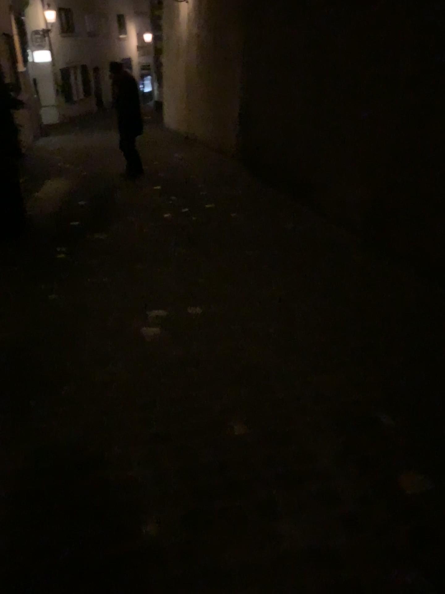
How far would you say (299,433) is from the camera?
6.49ft

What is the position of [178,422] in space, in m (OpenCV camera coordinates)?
(-0.18, 0.55, 2.05)

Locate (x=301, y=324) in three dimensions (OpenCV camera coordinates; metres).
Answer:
(0.46, 0.20, 2.82)

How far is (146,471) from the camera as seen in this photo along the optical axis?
178cm

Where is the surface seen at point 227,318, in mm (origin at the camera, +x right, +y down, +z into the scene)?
(33, 163, 2941)

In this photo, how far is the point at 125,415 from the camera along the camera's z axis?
2.09 meters

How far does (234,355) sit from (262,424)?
0.57 m

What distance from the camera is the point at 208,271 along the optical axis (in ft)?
12.0

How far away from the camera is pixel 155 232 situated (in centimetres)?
452

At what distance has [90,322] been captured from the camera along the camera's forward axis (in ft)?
9.57

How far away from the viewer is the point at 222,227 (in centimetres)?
468

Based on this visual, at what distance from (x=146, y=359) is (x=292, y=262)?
5.35ft

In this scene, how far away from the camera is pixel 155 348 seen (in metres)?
2.63

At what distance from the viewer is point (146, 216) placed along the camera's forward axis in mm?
4945
